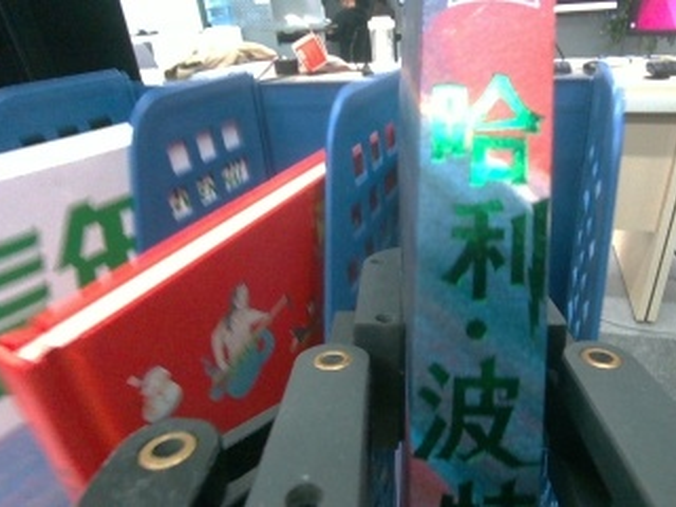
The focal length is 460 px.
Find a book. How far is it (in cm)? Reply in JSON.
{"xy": [174, 343], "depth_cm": 10.4}
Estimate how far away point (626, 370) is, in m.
0.070
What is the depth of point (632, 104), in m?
1.189
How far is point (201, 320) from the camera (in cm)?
11.1
